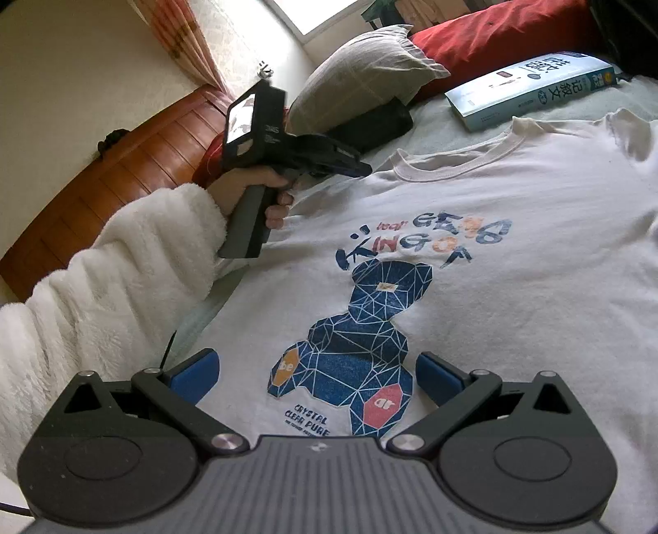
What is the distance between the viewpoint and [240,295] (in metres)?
0.331

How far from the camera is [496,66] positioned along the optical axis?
1.329ft

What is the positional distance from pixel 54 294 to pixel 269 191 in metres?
0.231

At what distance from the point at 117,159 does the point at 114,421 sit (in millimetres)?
1475

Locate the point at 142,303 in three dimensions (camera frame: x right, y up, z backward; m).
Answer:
(-0.160, -0.020, -0.247)

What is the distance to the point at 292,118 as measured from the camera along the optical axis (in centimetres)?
65.2

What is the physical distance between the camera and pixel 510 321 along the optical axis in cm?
12.3

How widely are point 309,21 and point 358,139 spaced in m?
2.384

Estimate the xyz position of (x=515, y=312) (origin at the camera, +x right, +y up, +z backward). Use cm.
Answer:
(9.4, -1.5, -12.4)

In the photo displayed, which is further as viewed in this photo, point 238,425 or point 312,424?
point 238,425

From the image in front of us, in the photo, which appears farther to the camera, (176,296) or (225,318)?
(225,318)

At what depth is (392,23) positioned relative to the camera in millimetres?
1209

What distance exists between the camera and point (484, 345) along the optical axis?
0.410 ft

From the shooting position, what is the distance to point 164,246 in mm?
259

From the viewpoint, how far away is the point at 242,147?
0.270 metres

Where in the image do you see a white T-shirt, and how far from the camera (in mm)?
[514, 308], 126 mm

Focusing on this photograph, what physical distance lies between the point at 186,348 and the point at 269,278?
0.135 meters

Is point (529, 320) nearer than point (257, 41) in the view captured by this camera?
Yes
